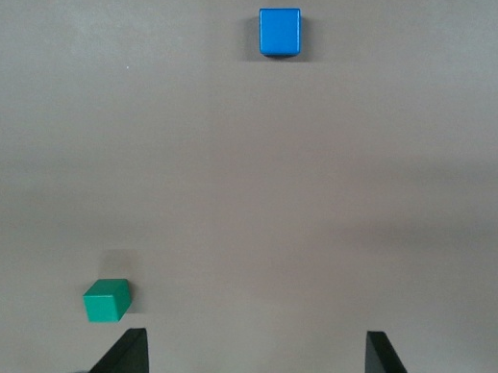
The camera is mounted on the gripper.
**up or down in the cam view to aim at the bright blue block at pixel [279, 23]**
Up.

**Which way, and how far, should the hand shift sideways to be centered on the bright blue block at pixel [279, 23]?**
0.7 cm to the right.

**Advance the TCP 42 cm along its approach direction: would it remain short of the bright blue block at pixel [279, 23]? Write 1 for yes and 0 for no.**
0

